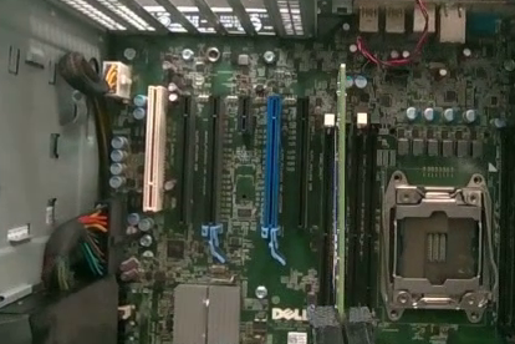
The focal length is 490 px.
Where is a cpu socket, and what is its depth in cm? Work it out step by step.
Location: (437, 236)
Edges: (437, 307), (439, 187)
Span in pixels = sqrt((439 - 437)**2 + (307 - 187)**2) = 120 px
True span ~ 8.3 cm
Depth = focal length * true span / span in pixels = 490 * 8.3 / 120 = 33.9 cm
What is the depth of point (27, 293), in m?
0.258
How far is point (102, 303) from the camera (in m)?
0.297
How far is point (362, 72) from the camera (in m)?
0.347
